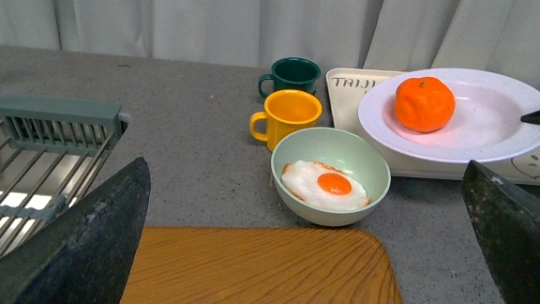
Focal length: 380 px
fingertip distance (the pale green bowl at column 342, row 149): 38.4 cm
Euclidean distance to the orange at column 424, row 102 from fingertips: 38.5 cm
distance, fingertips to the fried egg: 34.9 cm
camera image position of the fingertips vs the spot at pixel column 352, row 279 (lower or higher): higher
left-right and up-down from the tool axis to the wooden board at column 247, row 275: left 3.1 cm / down 25.4 cm
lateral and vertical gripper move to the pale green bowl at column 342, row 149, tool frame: right 8.4 cm / down 22.1 cm
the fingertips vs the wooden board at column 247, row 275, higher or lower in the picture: higher
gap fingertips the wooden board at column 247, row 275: 29.6 cm
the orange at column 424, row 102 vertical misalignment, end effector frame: down 15.5 cm
